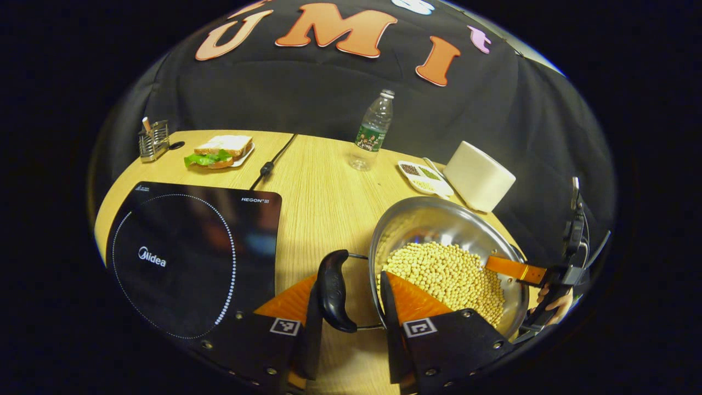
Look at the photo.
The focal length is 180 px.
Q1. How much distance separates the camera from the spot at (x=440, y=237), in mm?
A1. about 256mm

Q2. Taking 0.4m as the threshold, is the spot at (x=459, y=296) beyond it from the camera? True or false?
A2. false

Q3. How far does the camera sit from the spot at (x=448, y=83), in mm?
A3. about 476mm

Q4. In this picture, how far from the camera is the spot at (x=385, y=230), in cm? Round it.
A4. about 19cm

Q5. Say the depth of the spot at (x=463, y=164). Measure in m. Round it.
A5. about 0.46m

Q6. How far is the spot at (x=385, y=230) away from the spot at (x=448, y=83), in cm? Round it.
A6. about 74cm

